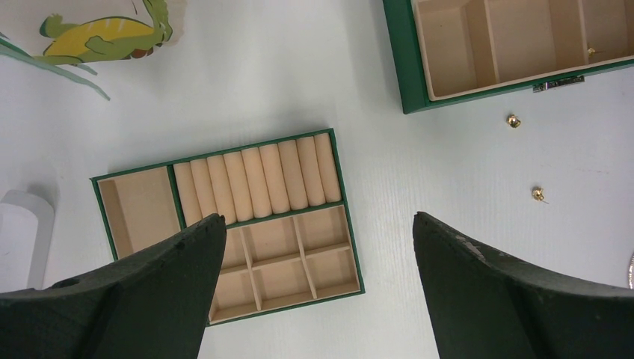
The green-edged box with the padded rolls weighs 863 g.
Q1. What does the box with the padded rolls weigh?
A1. 863 g

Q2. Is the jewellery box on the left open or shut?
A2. It is open, with its compartments showing.

Q3. From the camera, how far is the divider tray seen at column 142, row 205 in inches?
A3. approx. 11.8 in

Q4. the gold stud seen at column 513, row 119 further than 7 in from cam
A4. yes

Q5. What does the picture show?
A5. Two dark gripper fingers reach over a white surface holding green-edged compartment boxes, small gold pieces and part of a colourful printed item.

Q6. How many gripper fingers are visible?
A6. Two gripper fingers are visible.

Q7. Along the viewing direction, how far away is the point at column 504, row 188 in inches?
A7. approx. 12.5 in

